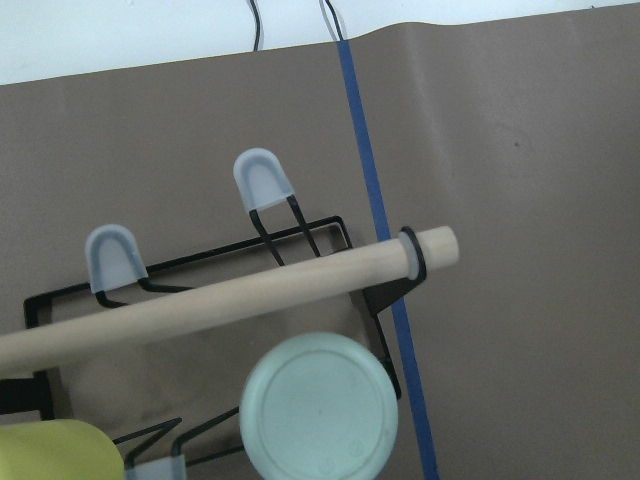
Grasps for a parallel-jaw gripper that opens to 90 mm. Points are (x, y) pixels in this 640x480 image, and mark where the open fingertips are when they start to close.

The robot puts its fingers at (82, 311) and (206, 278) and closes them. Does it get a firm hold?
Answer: Yes

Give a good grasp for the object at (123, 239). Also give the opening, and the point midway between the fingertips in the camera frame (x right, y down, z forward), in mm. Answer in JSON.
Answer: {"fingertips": [[69, 296], [212, 258]], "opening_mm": 63, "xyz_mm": [-78, 16, 204]}

